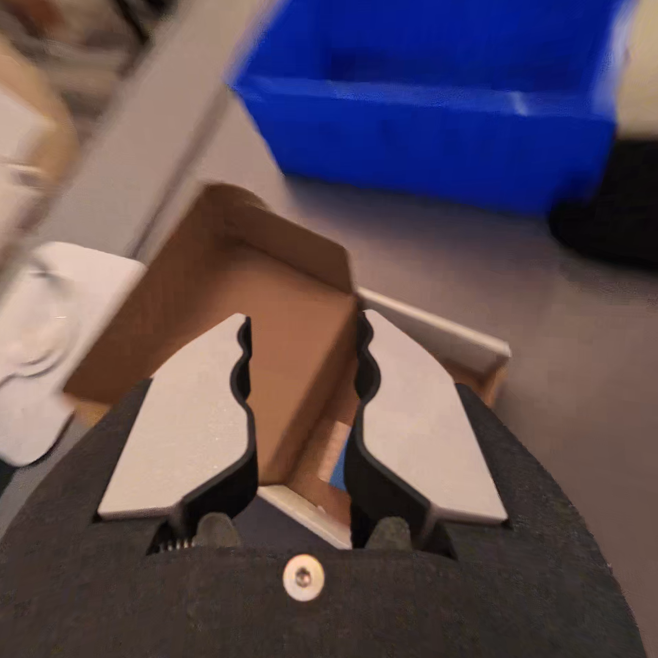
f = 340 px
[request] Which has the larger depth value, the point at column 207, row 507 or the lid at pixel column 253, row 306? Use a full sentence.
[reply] Of the point at column 207, row 507 and the lid at pixel column 253, row 306, the one farther from the camera is the lid at pixel column 253, row 306.
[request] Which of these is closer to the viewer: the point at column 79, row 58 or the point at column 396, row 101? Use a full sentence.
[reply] In the depth comparison of the point at column 79, row 58 and the point at column 396, row 101, the closer one is the point at column 396, row 101.
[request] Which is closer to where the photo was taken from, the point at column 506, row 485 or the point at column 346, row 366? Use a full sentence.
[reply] Weighing the point at column 506, row 485 against the point at column 346, row 366 for camera distance, the nearer is the point at column 506, row 485.
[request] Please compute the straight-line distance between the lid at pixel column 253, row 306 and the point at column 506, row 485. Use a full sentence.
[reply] The lid at pixel column 253, row 306 and the point at column 506, row 485 sit about 20.4 cm from each other.
